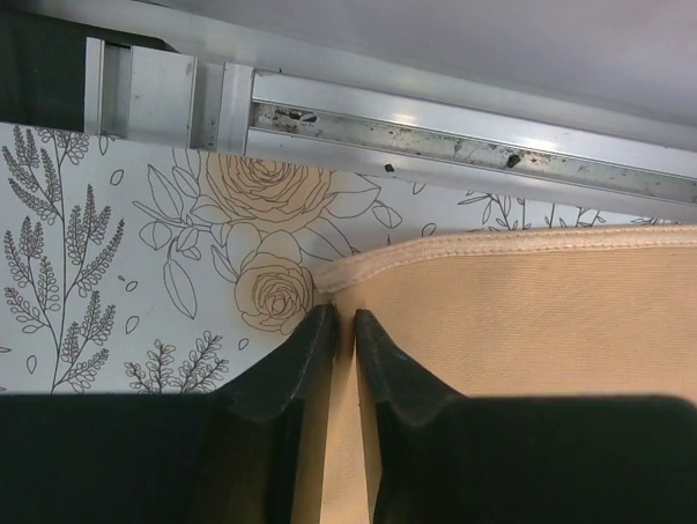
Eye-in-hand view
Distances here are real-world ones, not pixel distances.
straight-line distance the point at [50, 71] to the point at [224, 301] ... 9 cm
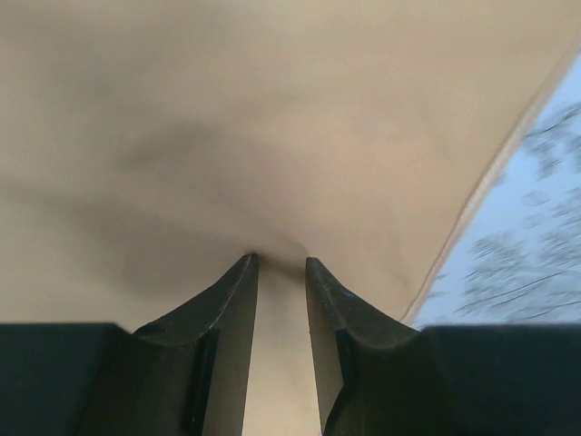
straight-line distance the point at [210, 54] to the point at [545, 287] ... 19 cm
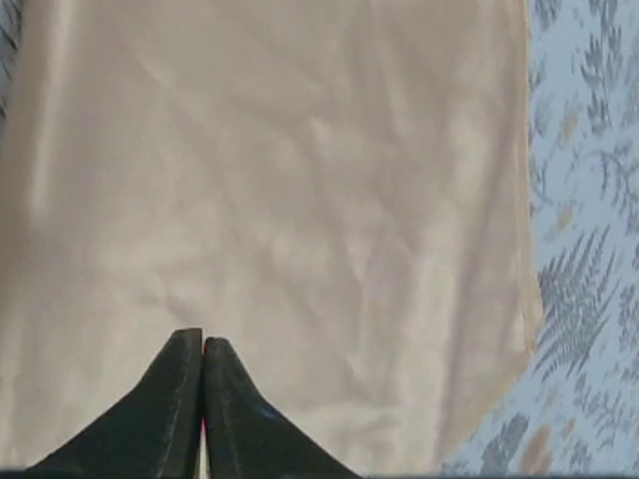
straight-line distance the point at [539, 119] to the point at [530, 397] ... 20 cm
